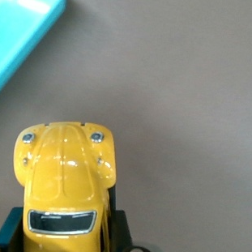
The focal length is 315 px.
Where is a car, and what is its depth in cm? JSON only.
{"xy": [64, 220], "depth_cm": 13.5}
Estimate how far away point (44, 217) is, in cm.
13.6
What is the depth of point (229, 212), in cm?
39.4
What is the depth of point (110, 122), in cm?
37.6
